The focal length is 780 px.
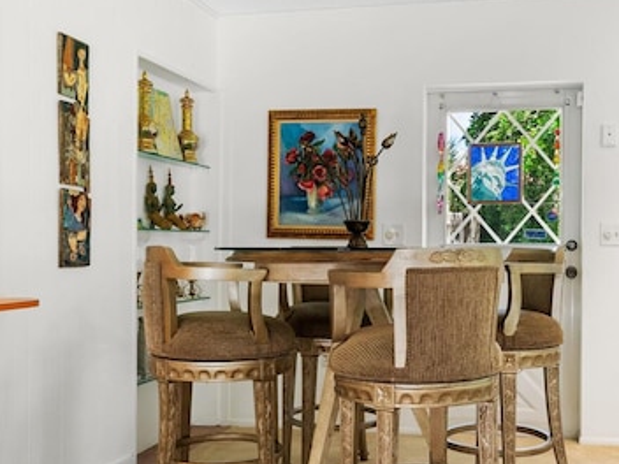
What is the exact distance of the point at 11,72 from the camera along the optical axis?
2.88 meters

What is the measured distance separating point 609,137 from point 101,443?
116 inches

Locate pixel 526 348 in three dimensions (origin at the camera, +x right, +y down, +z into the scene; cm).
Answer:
(79, 42, 276)

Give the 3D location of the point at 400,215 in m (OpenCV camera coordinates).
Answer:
(0.52, -0.09, 4.42)

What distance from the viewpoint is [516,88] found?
14.3ft

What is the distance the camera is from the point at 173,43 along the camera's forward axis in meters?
4.16

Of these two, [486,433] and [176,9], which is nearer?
[486,433]

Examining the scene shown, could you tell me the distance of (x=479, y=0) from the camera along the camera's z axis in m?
4.32

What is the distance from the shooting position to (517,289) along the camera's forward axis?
9.02 ft

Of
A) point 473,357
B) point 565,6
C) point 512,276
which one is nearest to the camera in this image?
point 473,357

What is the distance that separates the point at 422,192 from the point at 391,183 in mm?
189

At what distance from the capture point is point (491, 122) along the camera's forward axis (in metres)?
4.44

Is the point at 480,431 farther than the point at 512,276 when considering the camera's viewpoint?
No

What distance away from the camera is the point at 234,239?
15.4 ft

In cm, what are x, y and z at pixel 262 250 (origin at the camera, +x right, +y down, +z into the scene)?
(-16, 7, 276)

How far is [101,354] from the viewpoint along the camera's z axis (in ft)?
11.2

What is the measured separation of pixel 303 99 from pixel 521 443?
2.30 meters

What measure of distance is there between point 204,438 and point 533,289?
4.75 feet

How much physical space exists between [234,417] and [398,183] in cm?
173

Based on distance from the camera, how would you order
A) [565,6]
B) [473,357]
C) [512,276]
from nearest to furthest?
[473,357] < [512,276] < [565,6]

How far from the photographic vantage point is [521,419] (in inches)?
170

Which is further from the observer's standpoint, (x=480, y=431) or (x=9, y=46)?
(x=9, y=46)

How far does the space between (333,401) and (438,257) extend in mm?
714
